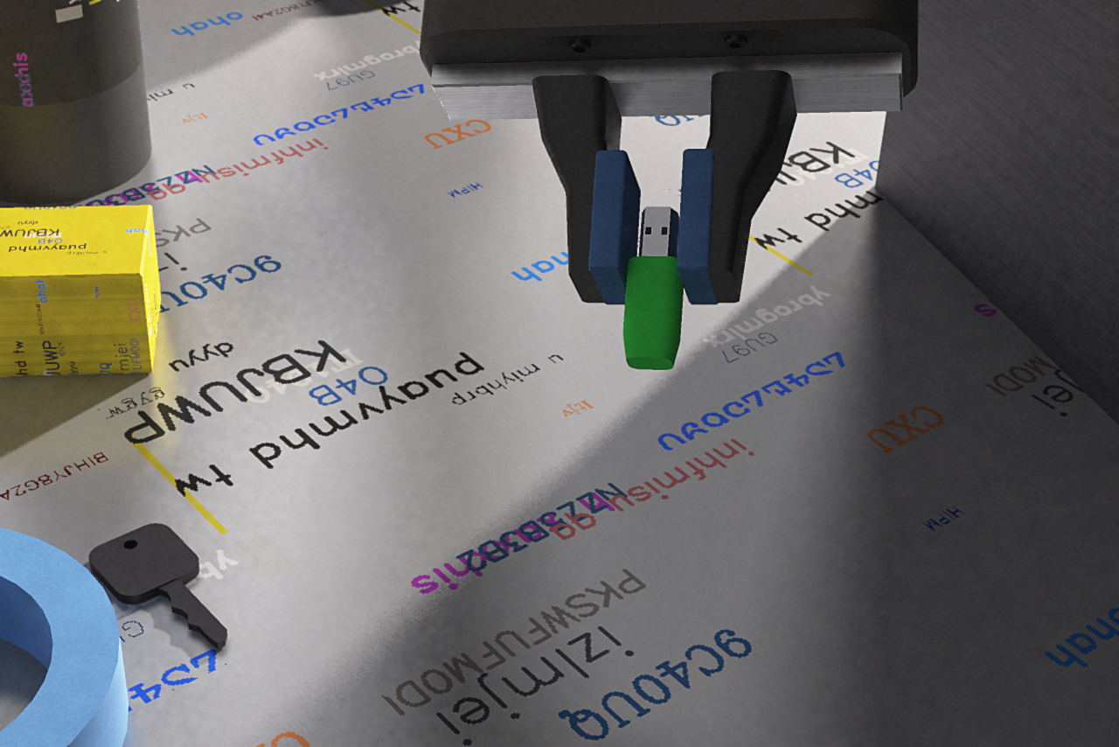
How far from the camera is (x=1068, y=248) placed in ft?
2.03

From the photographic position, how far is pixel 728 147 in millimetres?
407

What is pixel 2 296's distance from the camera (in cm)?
59.2

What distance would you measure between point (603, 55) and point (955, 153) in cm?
28.3

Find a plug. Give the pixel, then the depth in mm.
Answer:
(654, 294), 406 mm

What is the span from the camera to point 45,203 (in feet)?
2.29

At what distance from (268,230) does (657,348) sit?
0.32 metres

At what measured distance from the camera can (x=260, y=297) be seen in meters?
0.65

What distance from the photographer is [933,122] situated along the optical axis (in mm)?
682

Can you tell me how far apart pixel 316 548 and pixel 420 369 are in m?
0.09

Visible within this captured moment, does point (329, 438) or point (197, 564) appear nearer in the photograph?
point (197, 564)

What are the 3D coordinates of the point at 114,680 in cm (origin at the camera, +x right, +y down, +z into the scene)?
(-11.0, 7.6, 47.2)

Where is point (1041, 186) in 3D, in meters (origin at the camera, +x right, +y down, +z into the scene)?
(0.158, -0.061, 0.627)

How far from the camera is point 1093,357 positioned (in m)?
0.62

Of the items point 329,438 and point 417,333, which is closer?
point 329,438

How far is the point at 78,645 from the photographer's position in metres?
0.48

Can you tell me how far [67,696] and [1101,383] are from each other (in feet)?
1.12

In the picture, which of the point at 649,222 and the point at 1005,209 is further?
the point at 1005,209
